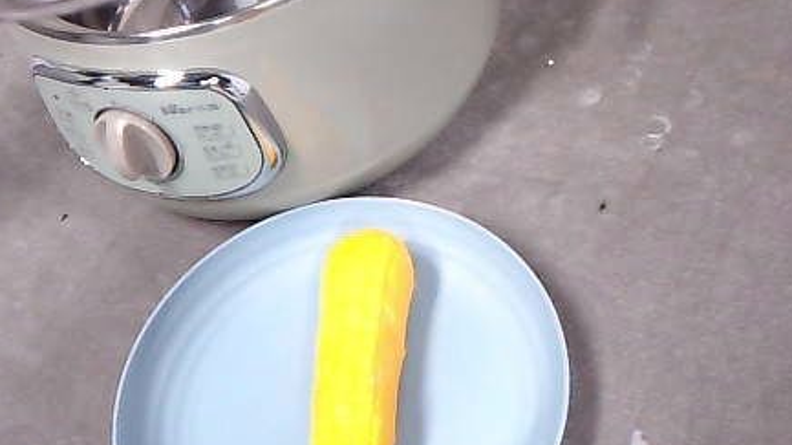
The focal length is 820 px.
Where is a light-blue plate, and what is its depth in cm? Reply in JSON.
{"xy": [214, 385], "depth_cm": 39.6}
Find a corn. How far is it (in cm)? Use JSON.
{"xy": [368, 279], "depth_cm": 36.4}
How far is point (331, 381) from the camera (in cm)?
34.6
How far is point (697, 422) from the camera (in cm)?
33.7
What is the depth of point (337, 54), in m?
0.35
